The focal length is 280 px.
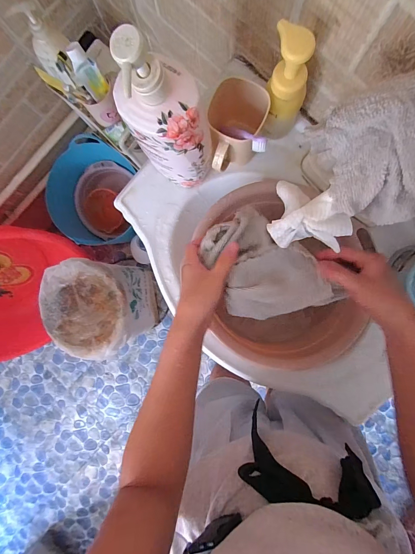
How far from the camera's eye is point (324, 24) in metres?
0.328

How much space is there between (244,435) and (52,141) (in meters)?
1.075

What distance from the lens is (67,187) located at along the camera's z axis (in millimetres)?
1096

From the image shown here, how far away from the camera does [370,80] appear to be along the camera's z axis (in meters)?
0.343

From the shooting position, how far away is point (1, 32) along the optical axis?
657mm

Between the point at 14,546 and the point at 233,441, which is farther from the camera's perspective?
the point at 14,546

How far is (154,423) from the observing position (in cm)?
31.8

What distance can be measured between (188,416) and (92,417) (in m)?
1.211

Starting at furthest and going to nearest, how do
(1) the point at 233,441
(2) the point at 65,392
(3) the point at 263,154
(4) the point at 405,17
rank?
1. (2) the point at 65,392
2. (3) the point at 263,154
3. (1) the point at 233,441
4. (4) the point at 405,17

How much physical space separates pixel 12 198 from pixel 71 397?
2.927 feet

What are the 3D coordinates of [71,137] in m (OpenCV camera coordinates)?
(-0.485, -0.494, 0.984)

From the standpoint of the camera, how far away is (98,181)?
1.144 metres

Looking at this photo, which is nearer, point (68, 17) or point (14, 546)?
point (68, 17)

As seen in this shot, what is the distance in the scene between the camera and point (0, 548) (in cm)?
134.7

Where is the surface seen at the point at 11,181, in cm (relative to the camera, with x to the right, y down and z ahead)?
(-68.2, -33.2, 96.1)

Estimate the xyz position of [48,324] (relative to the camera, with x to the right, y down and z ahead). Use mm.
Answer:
(-490, 146, 854)

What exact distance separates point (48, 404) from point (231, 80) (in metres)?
1.501

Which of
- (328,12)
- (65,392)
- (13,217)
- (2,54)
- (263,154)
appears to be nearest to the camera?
(328,12)

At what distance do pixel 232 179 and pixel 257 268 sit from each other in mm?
229

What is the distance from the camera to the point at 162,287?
511 mm

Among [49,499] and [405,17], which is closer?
[405,17]

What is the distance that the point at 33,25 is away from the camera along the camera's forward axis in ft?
1.866

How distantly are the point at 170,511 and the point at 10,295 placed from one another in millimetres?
1211
